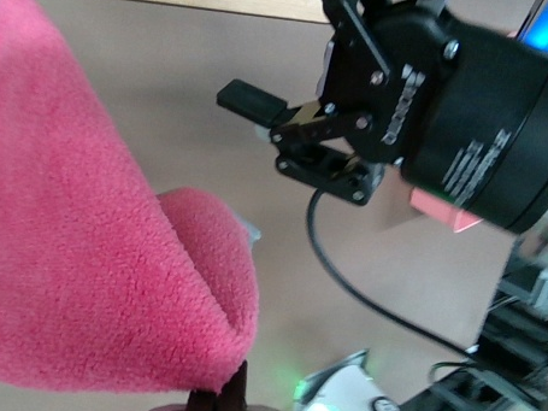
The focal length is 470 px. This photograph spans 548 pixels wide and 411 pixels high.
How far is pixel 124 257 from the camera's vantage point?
6.02 inches

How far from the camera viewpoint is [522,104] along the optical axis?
22.0cm

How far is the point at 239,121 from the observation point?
0.555 meters

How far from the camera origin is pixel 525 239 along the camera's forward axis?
0.238 m

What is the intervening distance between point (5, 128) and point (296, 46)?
1.428ft

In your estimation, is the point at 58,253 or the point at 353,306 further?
the point at 353,306

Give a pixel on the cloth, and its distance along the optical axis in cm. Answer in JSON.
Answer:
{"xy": [68, 264], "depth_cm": 15.6}

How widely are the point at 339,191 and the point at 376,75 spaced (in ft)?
0.257

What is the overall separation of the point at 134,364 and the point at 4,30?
18.6 cm

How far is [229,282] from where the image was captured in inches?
6.07

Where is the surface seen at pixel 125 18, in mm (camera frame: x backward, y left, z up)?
(-427, 138, 173)

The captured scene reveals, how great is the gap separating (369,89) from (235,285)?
5.85 inches

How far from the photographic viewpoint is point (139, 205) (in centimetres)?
16.4

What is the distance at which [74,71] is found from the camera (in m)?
0.207

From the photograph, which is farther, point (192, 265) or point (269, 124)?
point (269, 124)

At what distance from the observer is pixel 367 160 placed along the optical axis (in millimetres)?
274

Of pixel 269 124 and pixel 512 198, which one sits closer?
pixel 512 198

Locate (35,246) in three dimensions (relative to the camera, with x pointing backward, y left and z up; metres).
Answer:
(-0.163, 0.086, -0.015)
